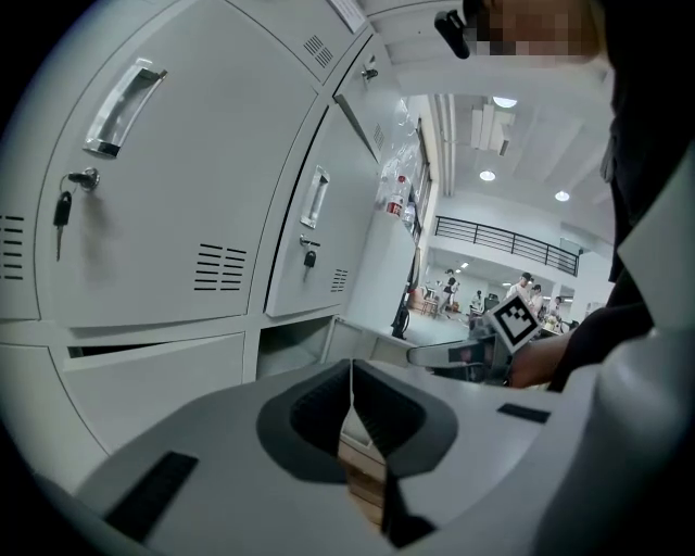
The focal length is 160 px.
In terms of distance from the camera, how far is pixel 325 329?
0.556m

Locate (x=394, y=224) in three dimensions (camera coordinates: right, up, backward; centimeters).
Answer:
(15.8, 18.4, -52.3)

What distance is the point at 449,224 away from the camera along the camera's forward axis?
478.7 cm

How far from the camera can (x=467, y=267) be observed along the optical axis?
4.535 m

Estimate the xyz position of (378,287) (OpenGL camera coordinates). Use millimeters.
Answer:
(104, -28, -549)

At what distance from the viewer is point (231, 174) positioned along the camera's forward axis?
0.534 feet

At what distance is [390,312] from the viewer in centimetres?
82.4

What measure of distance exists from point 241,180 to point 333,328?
435 mm

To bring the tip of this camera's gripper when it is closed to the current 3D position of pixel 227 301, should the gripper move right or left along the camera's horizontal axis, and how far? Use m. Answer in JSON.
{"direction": "left", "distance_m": 0.184}

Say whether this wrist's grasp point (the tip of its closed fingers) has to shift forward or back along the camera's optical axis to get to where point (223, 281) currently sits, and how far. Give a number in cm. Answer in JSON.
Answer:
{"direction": "forward", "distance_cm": 8.6}

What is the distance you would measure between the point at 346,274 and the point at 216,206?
351 mm

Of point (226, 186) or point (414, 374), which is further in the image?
point (226, 186)

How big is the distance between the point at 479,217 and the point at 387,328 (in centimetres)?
589.9

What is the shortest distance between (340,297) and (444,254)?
213.13 inches

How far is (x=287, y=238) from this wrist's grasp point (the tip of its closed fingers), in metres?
0.217

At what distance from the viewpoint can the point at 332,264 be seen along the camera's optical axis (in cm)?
38.8

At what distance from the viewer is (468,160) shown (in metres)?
3.714

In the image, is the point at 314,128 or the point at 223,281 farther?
the point at 314,128

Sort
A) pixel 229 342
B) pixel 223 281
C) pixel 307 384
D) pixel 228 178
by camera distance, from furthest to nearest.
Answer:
pixel 229 342
pixel 223 281
pixel 228 178
pixel 307 384

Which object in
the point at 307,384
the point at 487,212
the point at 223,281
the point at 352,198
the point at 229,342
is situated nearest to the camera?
the point at 307,384

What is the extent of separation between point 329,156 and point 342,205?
11.0cm

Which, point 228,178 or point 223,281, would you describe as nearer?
point 228,178

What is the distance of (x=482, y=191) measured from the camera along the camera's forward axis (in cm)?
429.6

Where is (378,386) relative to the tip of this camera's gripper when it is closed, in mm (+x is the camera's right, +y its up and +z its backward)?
(8, -2, 34)

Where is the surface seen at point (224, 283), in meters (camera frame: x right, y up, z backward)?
(-0.173, -0.007, -0.199)

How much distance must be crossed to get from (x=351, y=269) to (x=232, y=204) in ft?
1.151

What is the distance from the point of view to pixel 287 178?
0.770ft
